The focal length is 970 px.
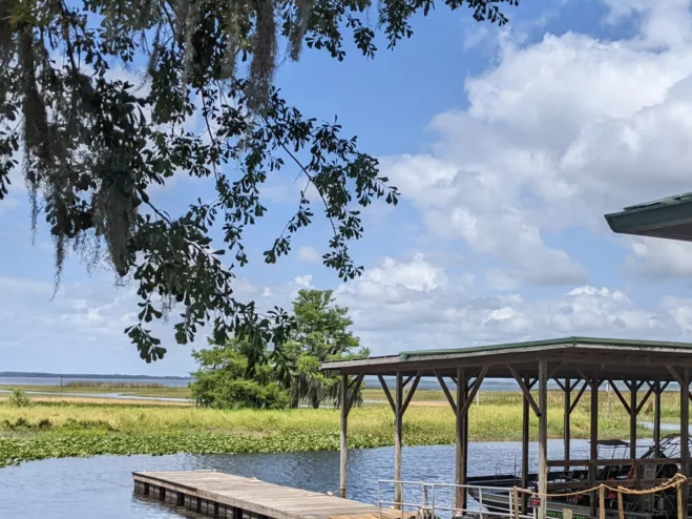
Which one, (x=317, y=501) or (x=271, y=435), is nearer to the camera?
(x=317, y=501)

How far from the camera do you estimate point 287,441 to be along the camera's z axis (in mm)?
39678

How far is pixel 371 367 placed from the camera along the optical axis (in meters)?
18.5

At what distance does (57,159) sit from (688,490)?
14004 mm

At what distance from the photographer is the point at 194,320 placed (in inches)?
208

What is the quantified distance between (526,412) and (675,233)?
41.7 feet

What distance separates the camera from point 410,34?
9640mm

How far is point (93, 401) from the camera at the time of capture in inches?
2922

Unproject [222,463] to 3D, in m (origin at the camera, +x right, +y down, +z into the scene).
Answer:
(-4.25, 7.00, 33.09)

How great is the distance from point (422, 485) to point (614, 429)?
41928mm

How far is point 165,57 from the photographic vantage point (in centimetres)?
685

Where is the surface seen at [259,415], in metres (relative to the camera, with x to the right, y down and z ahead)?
(-4.15, 7.50, 46.48)

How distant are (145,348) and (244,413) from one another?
43.5 m

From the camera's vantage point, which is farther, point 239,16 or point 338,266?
point 338,266

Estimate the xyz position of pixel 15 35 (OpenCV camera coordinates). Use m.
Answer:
(-1.98, -1.34, 5.72)

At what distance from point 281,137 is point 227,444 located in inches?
1209

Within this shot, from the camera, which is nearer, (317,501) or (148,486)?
(317,501)

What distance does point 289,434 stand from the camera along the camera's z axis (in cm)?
4271

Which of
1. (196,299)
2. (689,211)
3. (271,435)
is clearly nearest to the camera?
(196,299)

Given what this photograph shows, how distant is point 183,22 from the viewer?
5.91 metres

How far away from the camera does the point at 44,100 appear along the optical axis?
5.98m

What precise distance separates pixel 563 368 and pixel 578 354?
176 inches

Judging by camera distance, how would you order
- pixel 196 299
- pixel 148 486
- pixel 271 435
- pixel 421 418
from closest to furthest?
1. pixel 196 299
2. pixel 148 486
3. pixel 271 435
4. pixel 421 418
